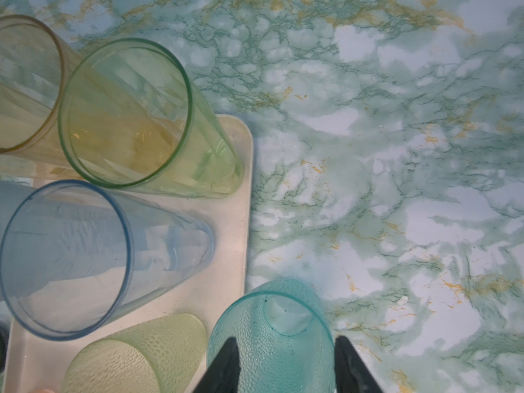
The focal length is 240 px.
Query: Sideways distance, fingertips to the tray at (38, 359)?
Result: left 28.3 cm
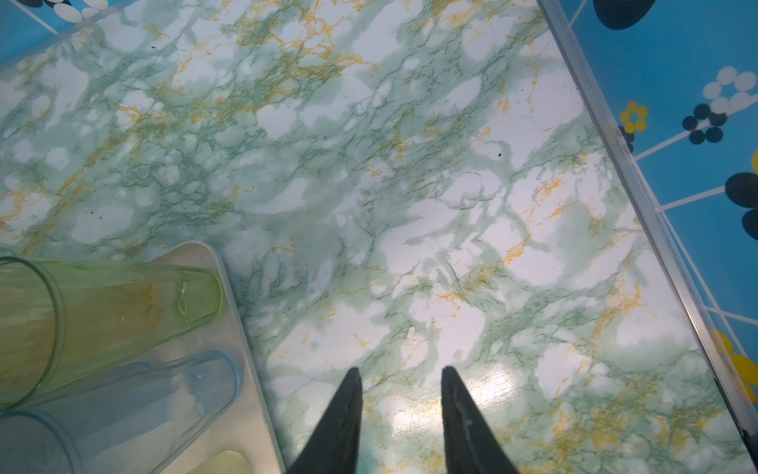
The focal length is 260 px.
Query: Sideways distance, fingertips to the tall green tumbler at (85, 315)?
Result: left 19.1 cm
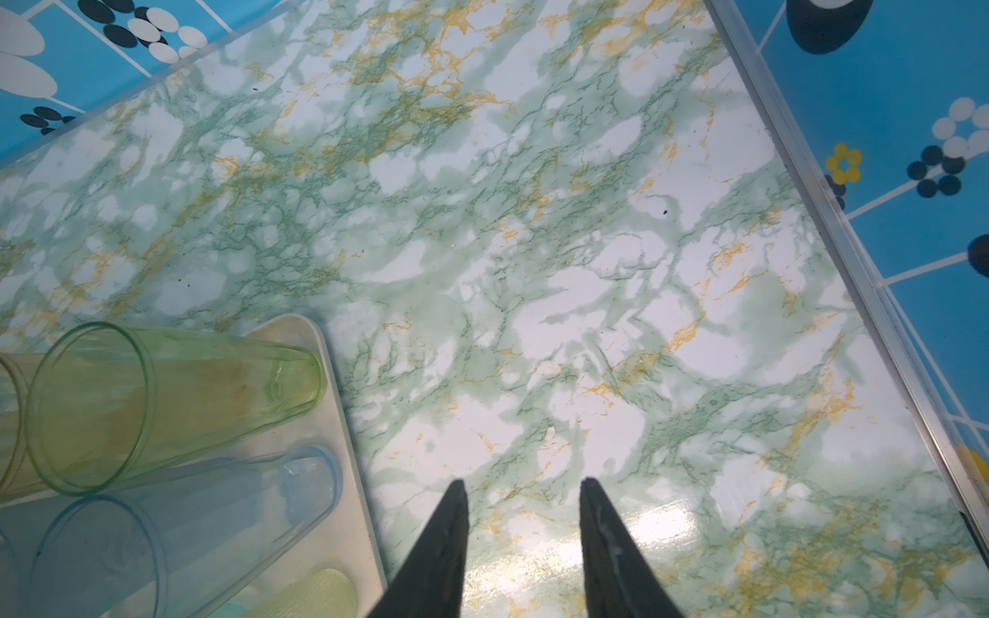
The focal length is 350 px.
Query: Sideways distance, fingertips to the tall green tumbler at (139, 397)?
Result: left 18.9 cm
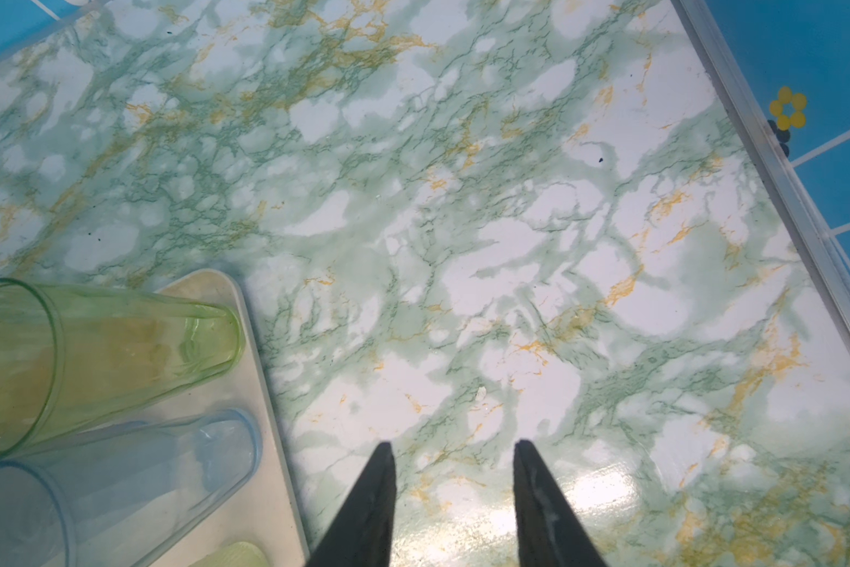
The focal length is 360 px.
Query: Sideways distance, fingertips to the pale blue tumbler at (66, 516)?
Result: left 17.7 cm
